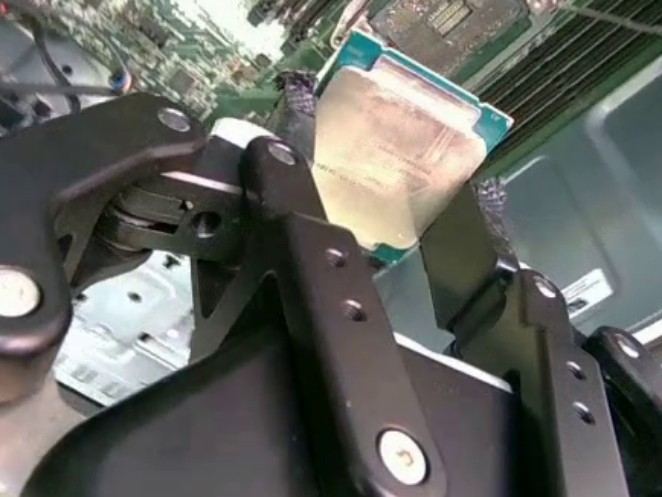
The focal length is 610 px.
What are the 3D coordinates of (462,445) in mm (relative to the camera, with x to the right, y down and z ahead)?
(17, 25, 79)

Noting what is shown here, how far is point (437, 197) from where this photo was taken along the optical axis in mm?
152

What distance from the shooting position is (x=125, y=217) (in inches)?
3.91

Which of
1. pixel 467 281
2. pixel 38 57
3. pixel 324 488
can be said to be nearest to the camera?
pixel 324 488

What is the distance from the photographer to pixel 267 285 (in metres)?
0.089

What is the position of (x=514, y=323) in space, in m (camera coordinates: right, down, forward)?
(0.033, 0.014, 0.110)

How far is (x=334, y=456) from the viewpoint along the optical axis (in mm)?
62

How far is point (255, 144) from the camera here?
4.34 inches

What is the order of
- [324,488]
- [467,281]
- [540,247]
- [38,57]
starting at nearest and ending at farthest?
[324,488] → [467,281] → [540,247] → [38,57]

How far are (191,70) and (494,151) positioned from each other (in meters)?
0.169

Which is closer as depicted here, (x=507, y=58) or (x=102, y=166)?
(x=102, y=166)

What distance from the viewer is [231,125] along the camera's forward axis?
122mm

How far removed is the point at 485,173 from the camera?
33.9 centimetres

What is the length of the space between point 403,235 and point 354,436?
10.1cm

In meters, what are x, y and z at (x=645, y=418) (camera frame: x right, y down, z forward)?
(0.052, 0.028, 0.101)

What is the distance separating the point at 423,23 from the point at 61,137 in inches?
9.35

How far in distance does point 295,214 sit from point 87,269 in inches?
1.36

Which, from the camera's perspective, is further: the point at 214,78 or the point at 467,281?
the point at 214,78

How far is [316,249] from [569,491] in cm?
4.3

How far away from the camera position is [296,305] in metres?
0.078

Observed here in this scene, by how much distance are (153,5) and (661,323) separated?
0.261 m

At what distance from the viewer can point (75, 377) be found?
338mm

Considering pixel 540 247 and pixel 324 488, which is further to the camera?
pixel 540 247
